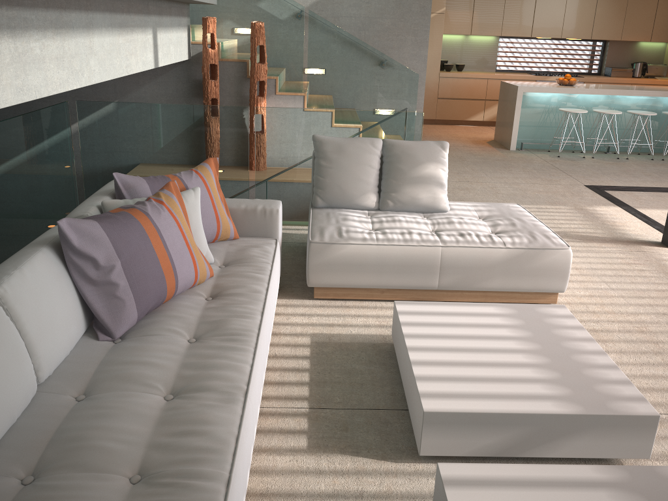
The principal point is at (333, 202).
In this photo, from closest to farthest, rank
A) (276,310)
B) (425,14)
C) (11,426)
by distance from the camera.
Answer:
1. (11,426)
2. (276,310)
3. (425,14)

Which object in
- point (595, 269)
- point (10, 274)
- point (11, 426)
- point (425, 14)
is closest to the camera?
point (11, 426)

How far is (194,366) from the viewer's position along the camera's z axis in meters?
2.09

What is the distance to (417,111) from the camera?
8.00m

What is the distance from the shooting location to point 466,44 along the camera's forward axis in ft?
33.9

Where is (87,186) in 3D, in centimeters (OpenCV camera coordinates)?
(-199, -12, 466)

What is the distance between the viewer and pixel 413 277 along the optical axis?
3439 millimetres

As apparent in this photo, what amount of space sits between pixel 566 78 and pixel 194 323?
7.36m

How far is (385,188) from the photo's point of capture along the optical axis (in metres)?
3.98

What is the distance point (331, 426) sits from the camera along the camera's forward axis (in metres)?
2.42

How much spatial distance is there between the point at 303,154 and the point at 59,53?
1994mm

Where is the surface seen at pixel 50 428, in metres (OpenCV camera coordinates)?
(-0.88, 0.70, 1.78)

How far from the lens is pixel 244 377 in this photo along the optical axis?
2.06 meters

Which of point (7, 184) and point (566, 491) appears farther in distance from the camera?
point (7, 184)

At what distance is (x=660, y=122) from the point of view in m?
8.29

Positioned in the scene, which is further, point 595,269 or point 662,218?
point 662,218

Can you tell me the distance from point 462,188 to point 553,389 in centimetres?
394

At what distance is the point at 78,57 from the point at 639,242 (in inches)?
172

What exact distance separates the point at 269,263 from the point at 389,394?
0.90 metres

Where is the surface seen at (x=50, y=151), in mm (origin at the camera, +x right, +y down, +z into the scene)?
(-2043, -368, 4155)

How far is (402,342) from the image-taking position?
105 inches

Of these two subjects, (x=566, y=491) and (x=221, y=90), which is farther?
(x=221, y=90)

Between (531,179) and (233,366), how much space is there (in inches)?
209
